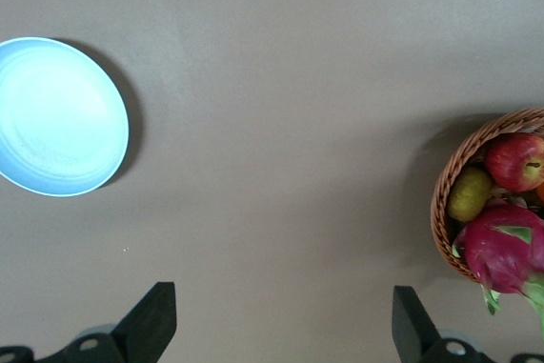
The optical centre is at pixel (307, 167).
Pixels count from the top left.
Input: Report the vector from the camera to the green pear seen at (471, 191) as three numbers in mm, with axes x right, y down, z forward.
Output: (198, 29, 446)
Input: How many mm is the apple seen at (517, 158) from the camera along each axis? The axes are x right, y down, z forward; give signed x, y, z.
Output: (244, -10, 426)
